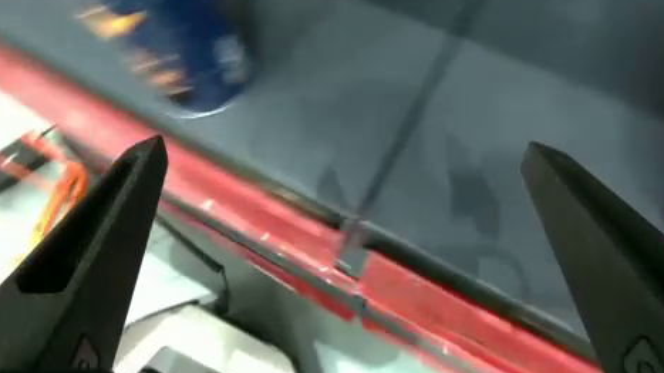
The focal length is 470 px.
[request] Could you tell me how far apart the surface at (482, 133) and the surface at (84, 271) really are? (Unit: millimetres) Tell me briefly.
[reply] 229 millimetres
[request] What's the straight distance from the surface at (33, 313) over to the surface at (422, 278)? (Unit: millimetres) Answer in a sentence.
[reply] It comes to 197 millimetres.
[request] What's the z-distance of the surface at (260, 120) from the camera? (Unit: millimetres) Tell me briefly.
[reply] Roughly 274 millimetres.
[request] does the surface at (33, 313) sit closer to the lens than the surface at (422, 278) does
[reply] Yep.
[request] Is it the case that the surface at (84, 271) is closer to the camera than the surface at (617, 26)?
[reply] Yep.
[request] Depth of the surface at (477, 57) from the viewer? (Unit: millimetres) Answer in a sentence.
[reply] The depth is 277 millimetres.
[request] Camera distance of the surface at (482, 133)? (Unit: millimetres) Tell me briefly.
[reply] Looks like 265 millimetres.
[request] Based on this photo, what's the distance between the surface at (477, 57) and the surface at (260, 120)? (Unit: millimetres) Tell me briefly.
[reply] Looks like 132 millimetres.
